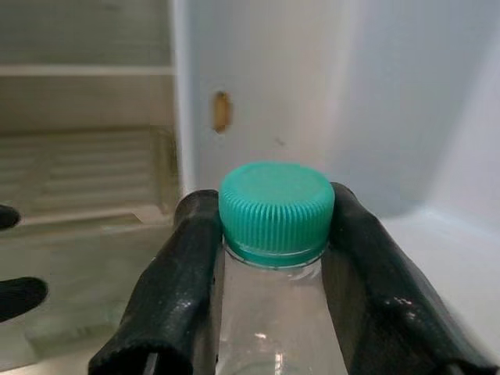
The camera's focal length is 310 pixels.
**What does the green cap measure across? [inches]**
1.1 inches

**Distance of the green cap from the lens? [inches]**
2.8 inches

